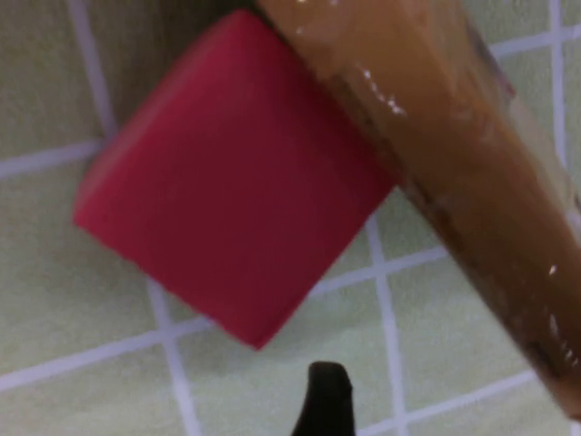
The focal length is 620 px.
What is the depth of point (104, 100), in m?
0.115
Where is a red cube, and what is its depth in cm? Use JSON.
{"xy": [232, 195], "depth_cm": 8.8}
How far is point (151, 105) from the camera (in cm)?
9.4
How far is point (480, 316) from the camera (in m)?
0.150
